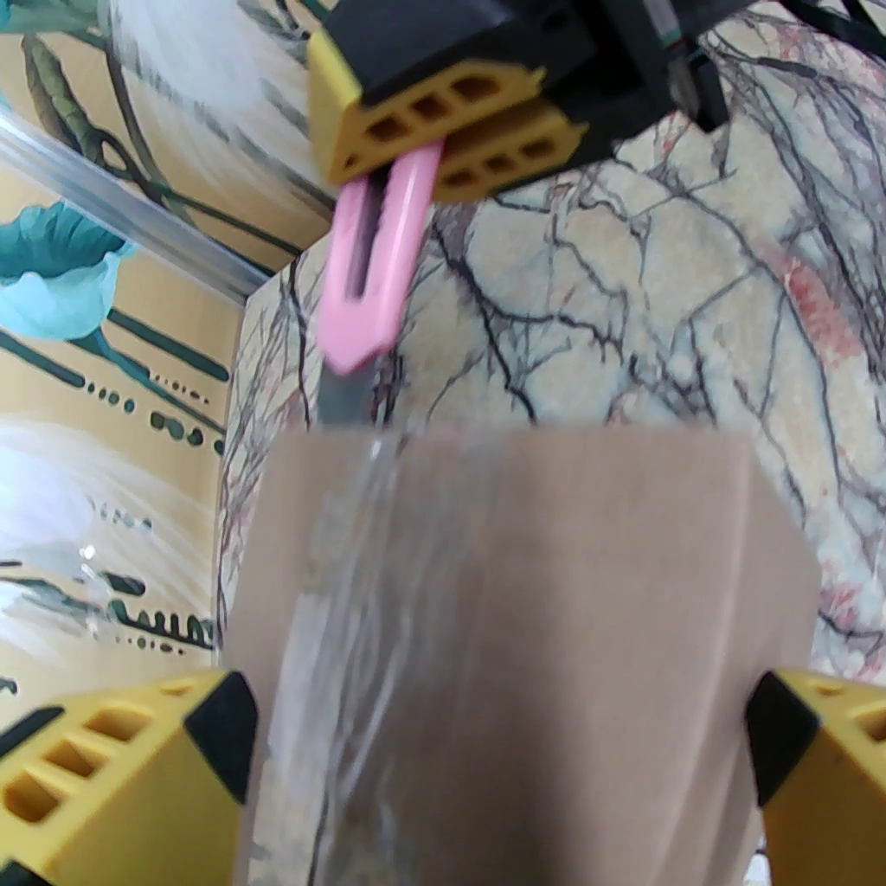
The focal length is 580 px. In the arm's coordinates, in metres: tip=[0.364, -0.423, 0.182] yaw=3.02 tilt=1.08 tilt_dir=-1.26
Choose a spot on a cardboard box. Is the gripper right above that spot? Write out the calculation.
Cardboard box: at (529, 754)
Going straight down, the gripper lands at: (480, 692)
Gap right in the picture ~ 0.009 m
Gap up in the picture ~ -0.012 m
Picture right, in the arm's axes = (cos(yaw), sin(yaw)) = (cos(3.02), sin(3.02)) = (-0.993, 0.121)
Picture up, in the arm's axes = (-sin(yaw), cos(yaw)) = (-0.121, -0.993)
Move = gap right * picture right + gap up * picture up = 0.009 * (-0.993, 0.121) + (-0.012) * (-0.121, -0.993) = (-0.007, 0.013) m
New position = tip + move = (0.364, -0.423) + (-0.007, 0.013) = (0.357, -0.410) m
Distance to move = sqrt((-0.007)**2 + 0.013**2) = 0.015 m
Lined up (within 0.02 m)? 0.015 < 0.02, so yes
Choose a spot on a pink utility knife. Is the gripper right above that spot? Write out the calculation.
Pink utility knife: at (378, 214)
Going straight down, the gripper lands at: (480, 692)
Gap right in the picture ~ -0.020 m
Gap up in the picture ~ 0.110 m
Picture right, in the arm's axes = (cos(yaw), sin(yaw)) = (cos(3.02), sin(3.02)) = (-0.993, 0.121)
Picture up, in the arm's axes = (-sin(yaw), cos(yaw)) = (-0.121, -0.993)
Move = gap right * picture right + gap up * picture up = -0.020 * (-0.993, 0.121) + 0.110 * (-0.121, -0.993) = (0.007, -0.112) m
New position = tip + move = (0.364, -0.423) + (0.007, -0.112) = (0.371, -0.535) m
Distance to move = sqrt(0.007**2 + (-0.112)**2) = 0.112 m
Lined up (within 0.02 m)? 0.112 >= 0.02, so no
